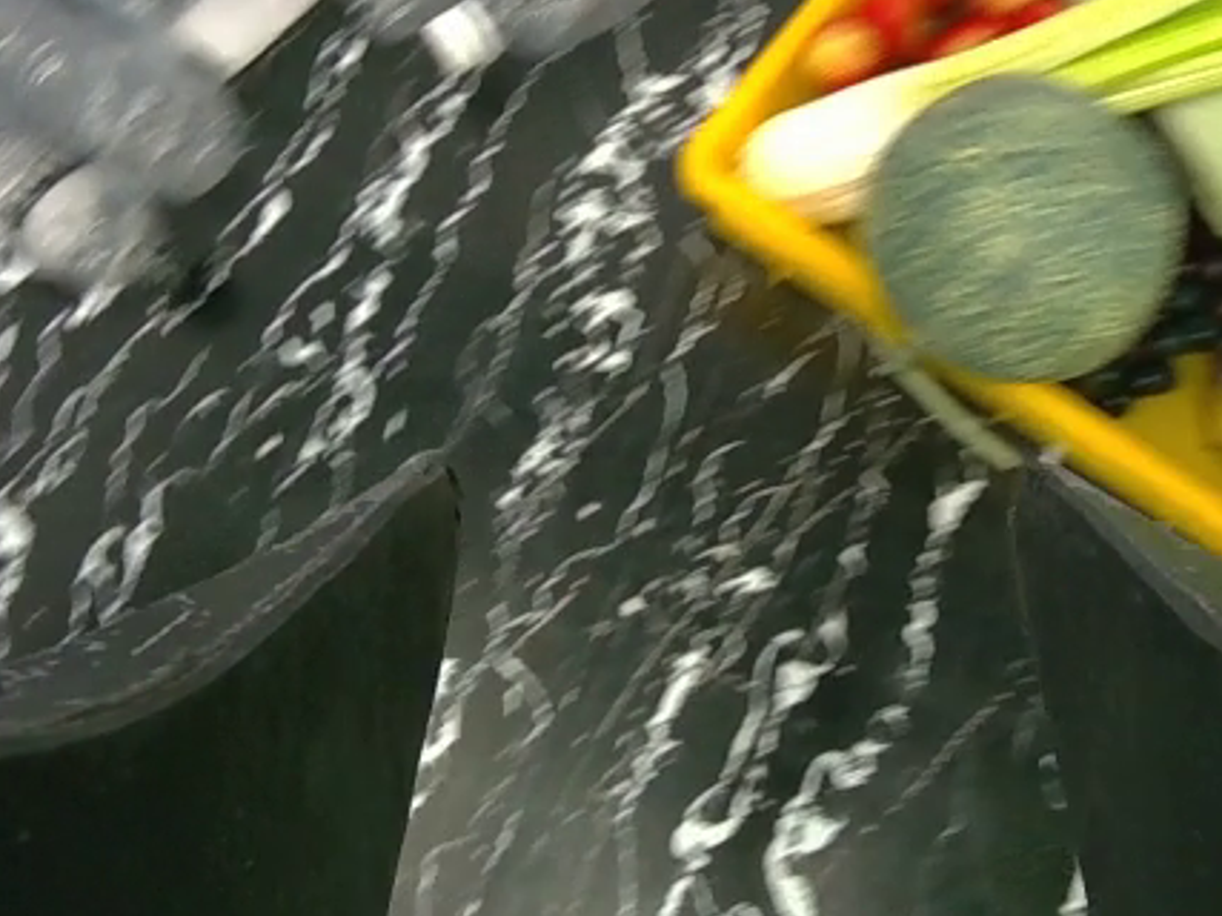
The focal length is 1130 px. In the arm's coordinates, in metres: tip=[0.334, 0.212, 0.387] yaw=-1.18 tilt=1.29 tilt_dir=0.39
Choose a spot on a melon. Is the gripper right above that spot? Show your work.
Melon: pixel (1023, 236)
Where the gripper would land: (754, 738)
Error right in the picture ≈ 0.095 m
Error up in the picture ≈ 0.149 m
Picture right, in the arm's axes = (cos(yaw), sin(yaw)) = (cos(-1.18), sin(-1.18)) = (0.381, -0.925)
Picture up, in the arm's axes = (-sin(yaw), cos(yaw)) = (0.925, 0.381)
Move = error right × picture right + error up × picture up = 0.095 × (0.381, -0.925) + 0.149 × (0.925, 0.381) = (0.174, -0.031) m
Goal = tip + move = (0.334, 0.212) + (0.174, -0.031) = (0.508, 0.181) m
Distance to move = √(0.174² + (-0.031)²) = 0.177 m
Lined up (within 0.02 m)? 0.177 ≥ 0.02, so no
